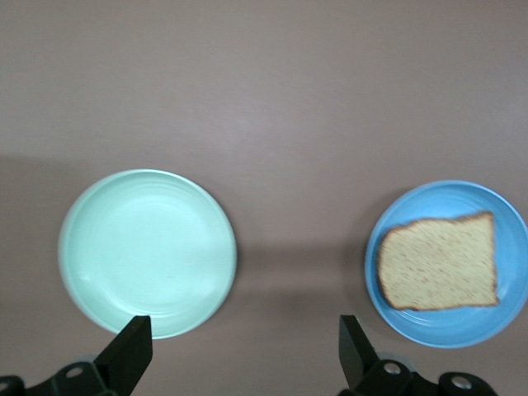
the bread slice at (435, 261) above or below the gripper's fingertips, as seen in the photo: above
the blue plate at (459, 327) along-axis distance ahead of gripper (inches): 8.4
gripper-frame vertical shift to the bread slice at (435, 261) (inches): down: 1.1
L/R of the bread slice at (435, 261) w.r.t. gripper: right
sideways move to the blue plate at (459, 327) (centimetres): right: 24.5
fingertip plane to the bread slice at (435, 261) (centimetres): 21.3
